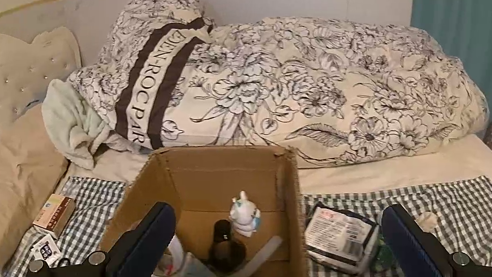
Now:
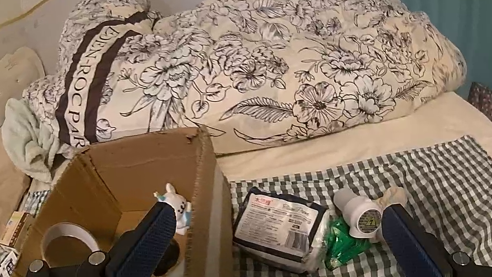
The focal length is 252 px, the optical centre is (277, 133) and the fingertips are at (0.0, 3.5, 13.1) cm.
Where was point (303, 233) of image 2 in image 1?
[358, 242]
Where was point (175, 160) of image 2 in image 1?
[255, 172]
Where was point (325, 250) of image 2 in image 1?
[372, 257]
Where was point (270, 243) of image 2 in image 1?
[330, 248]
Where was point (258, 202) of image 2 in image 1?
[323, 215]
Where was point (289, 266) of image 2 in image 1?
[344, 268]
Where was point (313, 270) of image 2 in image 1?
[361, 272]
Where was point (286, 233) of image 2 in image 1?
[344, 242]
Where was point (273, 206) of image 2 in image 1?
[335, 219]
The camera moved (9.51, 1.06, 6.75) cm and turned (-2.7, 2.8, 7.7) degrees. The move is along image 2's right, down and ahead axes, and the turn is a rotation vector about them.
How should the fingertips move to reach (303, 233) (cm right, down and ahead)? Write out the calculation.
Match in image 1: (358, 242)
Lens distortion: too large to triangulate
Depth by eye ≈ 29.3 cm
Right of the camera ≈ 3.2 cm
Down from the camera ≈ 12.3 cm
From the fingertips = (right, down, depth) - fingertips = (3.2, 12.3, 29.3) - (0.0, 3.5, 13.1) = (3.2, 8.8, 16.2) cm
Between the fingers? no
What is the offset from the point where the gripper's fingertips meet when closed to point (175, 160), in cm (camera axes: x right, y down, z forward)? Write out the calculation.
Match in image 1: (255, 172)
Lens distortion: too large to triangulate
Depth by eye ≈ 32.5 cm
Right of the camera ≈ -14.1 cm
Down from the camera ≈ 3.8 cm
From the fingertips = (right, down, depth) - fingertips = (-14.1, 3.8, 32.5) - (0.0, 3.5, 13.1) = (-14.1, 0.3, 19.4) cm
Between the fingers? no
